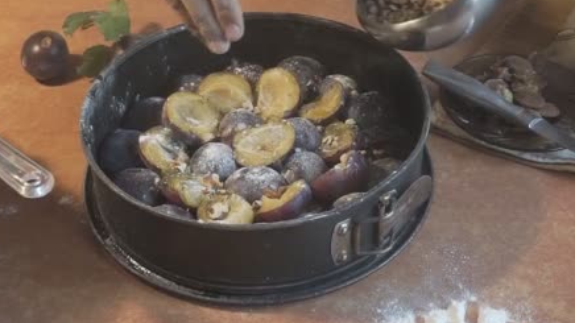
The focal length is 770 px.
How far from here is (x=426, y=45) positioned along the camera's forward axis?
2.76 feet

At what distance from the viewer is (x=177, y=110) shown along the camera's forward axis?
87 centimetres

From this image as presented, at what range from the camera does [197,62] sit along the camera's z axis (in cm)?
98

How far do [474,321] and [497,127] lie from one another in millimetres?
283

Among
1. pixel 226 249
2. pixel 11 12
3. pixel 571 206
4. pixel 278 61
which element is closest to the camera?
pixel 226 249

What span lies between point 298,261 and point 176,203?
0.15m

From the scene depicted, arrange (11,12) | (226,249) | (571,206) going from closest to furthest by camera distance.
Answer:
(226,249)
(571,206)
(11,12)

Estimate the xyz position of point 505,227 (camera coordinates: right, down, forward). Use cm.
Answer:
(23, 7, 82)

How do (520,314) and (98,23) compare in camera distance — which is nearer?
(520,314)

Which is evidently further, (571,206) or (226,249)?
(571,206)

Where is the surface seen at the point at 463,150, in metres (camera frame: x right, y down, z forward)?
(0.21, -0.01, 0.91)

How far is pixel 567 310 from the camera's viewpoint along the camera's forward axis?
2.39 ft

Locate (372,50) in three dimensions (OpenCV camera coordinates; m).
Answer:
(0.10, -0.13, 0.91)

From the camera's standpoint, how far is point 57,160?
3.02 feet

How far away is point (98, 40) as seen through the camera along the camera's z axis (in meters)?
1.11

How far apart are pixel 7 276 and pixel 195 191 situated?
21 cm

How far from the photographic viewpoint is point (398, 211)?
72 centimetres

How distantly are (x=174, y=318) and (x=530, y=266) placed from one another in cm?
36

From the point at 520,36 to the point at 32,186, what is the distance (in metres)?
0.74

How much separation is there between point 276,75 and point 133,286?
0.31 m

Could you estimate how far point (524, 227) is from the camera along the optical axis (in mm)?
815

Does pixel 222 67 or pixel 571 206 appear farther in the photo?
pixel 222 67

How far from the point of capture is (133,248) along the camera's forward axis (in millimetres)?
767
